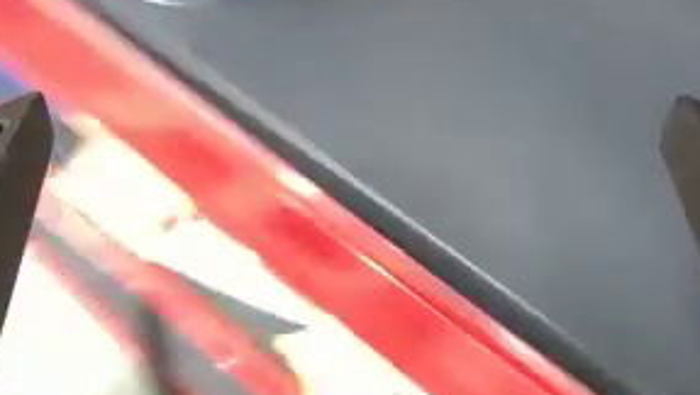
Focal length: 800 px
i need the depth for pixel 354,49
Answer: 23.9 cm.
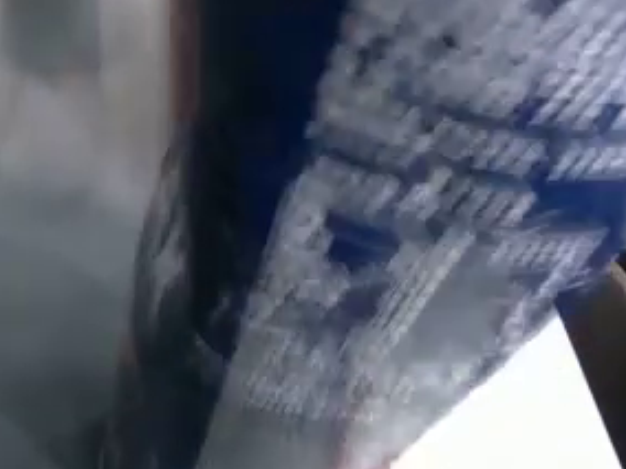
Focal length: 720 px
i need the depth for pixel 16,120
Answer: 26.0 cm.
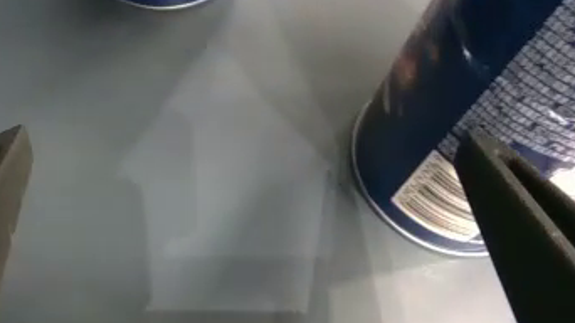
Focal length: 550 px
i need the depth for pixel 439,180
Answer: 14.6 cm.
